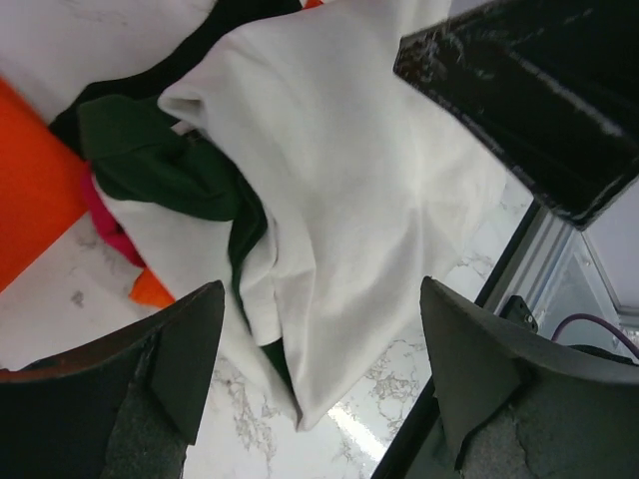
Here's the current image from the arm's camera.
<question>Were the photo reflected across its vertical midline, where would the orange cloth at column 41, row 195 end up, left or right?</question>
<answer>right</answer>
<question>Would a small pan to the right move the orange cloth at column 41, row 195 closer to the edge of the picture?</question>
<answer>yes</answer>
